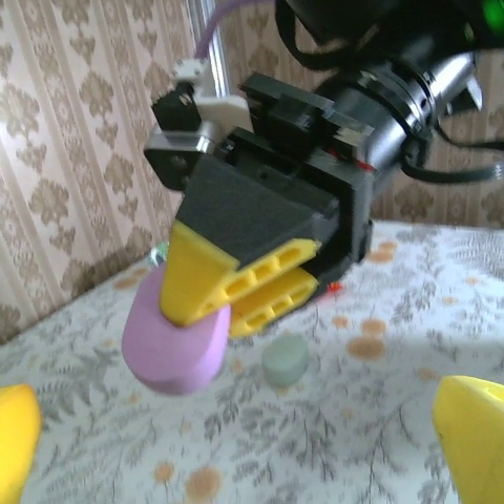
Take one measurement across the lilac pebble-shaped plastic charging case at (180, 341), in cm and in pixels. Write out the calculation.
True span ≈ 4.4 cm
Edges: (130, 310), (220, 366)
Apparent span = √((220 - 130)² + (366 - 310)²) = 106 px
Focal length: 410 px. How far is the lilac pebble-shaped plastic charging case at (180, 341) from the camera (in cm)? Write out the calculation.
Distance = focal length · true span / apparent span = 410 · 4.4 / 106 = 17.0 cm
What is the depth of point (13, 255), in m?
0.592
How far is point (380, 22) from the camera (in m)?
0.202
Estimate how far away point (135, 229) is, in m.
0.769
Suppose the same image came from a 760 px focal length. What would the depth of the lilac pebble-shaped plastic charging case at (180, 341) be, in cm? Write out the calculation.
Distance = focal length · true span / apparent span = 760 · 4.4 / 106 = 31.5 cm
